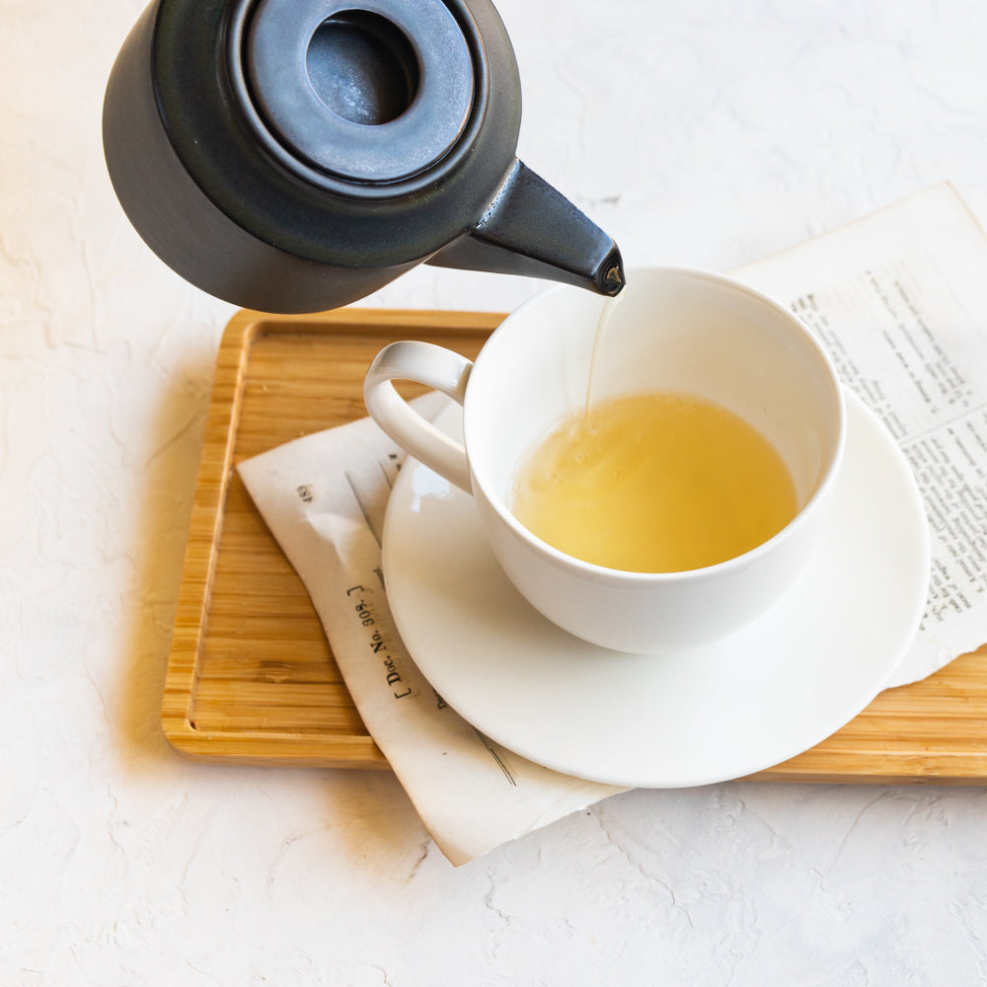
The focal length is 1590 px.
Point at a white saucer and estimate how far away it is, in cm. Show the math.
Pixel: (664, 690)
Edges: (412, 650), (917, 623)
Size in the image = √((917 − 412)² + (650 − 623)²) = 506 px
Physical size ≈ 13.3 cm
Depth = focal length × physical size ÷ size in the image = 1590 × 13.3 ÷ 506 = 41.8 cm
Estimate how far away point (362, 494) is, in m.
0.47
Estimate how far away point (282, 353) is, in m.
0.50
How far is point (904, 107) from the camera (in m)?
0.58
